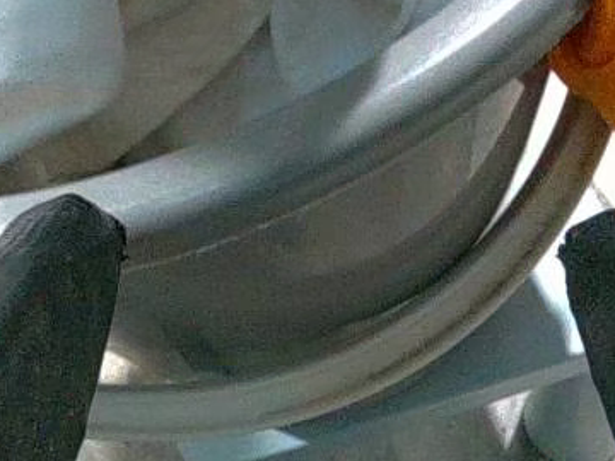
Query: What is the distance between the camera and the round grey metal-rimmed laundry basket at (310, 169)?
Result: Depth: 0.125 metres.
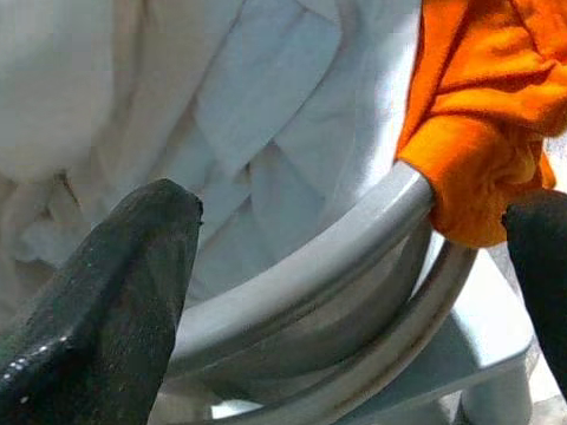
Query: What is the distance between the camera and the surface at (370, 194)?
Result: Depth: 0.133 metres.
